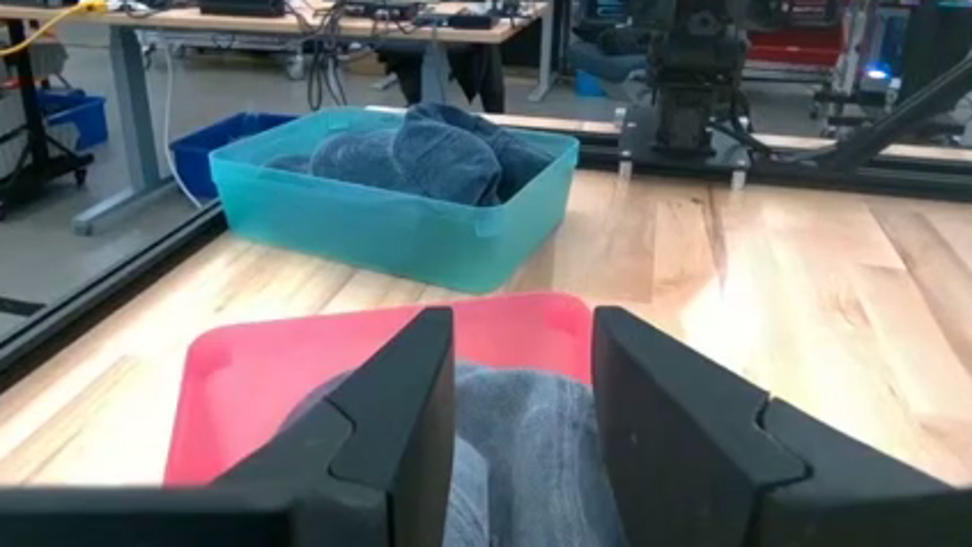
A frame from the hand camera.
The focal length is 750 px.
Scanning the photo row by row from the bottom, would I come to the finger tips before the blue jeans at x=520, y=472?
No.

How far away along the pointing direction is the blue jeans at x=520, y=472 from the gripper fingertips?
That'd be 82 millimeters.

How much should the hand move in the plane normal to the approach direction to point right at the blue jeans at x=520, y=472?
It's 8 millimeters right and 89 millimeters down.

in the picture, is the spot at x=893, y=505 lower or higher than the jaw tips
In the picture, the spot at x=893, y=505 appears lower than the jaw tips.

